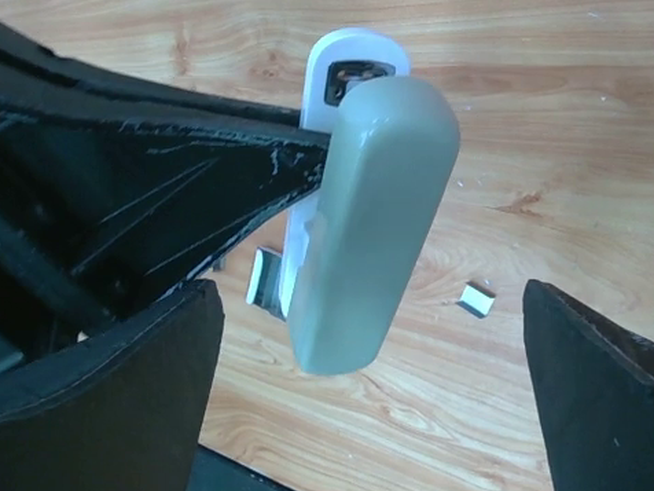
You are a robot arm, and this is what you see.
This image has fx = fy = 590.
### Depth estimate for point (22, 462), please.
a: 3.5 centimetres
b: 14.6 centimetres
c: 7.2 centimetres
c

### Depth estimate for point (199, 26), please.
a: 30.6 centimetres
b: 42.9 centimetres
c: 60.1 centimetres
b

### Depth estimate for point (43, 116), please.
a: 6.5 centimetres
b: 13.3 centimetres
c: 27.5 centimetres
b

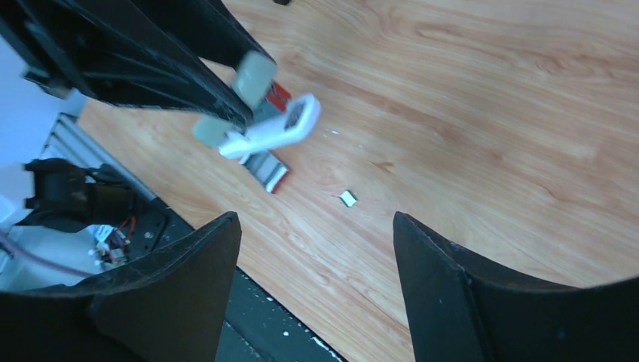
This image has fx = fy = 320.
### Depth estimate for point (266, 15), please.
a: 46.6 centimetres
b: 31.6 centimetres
a

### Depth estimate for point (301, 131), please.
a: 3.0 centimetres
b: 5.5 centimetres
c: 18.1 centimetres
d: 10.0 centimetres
c

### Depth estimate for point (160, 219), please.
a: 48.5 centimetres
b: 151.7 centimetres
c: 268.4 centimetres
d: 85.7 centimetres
a

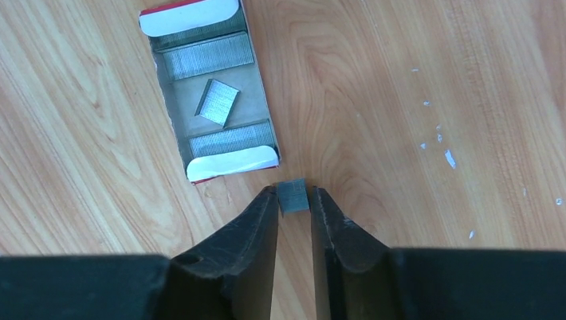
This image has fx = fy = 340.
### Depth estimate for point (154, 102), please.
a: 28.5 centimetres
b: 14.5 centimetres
b

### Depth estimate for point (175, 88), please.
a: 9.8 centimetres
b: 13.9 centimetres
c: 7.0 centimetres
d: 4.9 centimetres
b

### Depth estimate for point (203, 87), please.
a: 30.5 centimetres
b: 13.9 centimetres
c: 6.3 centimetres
b

